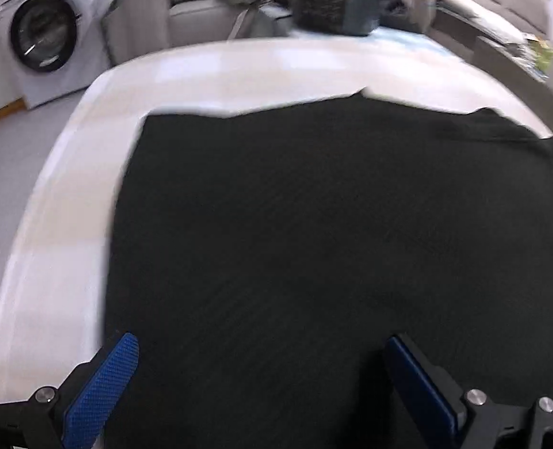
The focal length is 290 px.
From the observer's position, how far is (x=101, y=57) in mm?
1283

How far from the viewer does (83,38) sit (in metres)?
1.166

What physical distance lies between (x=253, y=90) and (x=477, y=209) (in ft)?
0.739

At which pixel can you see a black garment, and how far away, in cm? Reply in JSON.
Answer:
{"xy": [339, 244], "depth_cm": 16.1}

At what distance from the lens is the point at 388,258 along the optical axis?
0.514 ft

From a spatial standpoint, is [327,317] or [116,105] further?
[116,105]

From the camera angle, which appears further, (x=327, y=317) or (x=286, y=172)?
(x=286, y=172)

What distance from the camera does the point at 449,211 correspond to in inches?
7.09

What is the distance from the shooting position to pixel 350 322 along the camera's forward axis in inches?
5.22

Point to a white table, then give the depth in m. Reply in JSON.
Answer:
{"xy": [44, 244], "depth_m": 0.150}

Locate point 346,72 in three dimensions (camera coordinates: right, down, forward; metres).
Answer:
(0.086, -0.186, 0.317)

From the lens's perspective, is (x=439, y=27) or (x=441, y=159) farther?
(x=439, y=27)

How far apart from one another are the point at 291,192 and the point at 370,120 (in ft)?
0.362

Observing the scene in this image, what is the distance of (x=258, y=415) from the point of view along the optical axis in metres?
0.104

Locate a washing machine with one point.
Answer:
(44, 35)

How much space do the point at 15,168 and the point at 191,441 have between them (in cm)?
177.1

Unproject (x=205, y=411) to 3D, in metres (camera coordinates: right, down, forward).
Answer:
(-0.029, 0.078, 0.102)

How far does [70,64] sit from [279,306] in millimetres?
1999

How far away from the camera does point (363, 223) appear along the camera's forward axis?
17.1 centimetres

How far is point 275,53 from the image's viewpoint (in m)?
0.346
